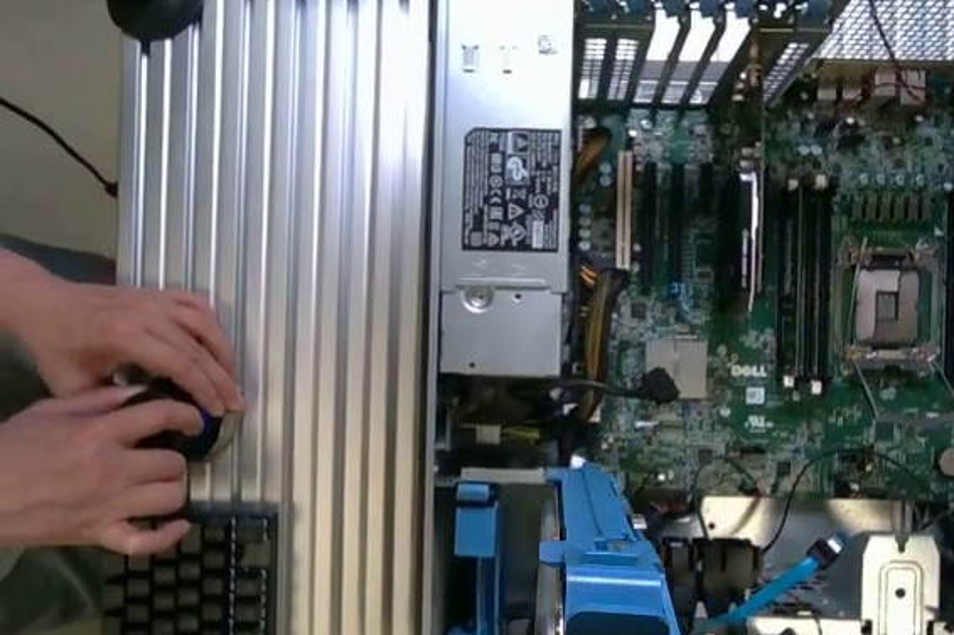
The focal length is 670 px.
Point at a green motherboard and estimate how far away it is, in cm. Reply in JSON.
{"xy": [878, 192], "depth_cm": 48.8}
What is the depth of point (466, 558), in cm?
39.8
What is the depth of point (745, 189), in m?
0.419
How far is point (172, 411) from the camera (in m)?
0.458
